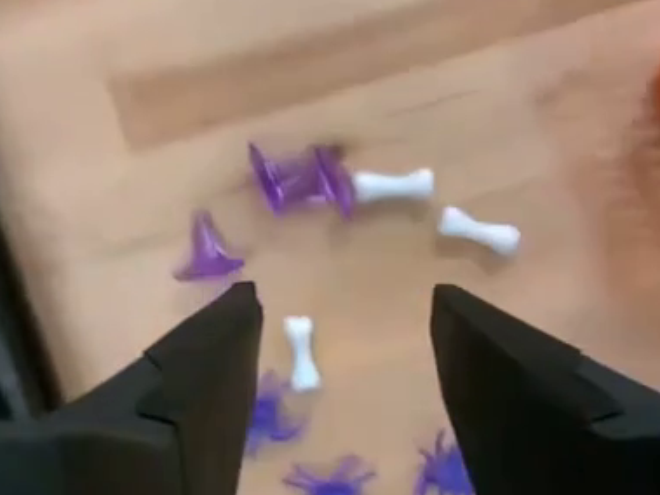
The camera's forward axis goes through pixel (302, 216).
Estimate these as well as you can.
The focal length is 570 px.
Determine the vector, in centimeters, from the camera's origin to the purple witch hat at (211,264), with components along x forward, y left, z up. 18.6, 2.9, -1.6
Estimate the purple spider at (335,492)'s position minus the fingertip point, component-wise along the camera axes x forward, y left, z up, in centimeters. 8.3, -0.2, -7.6
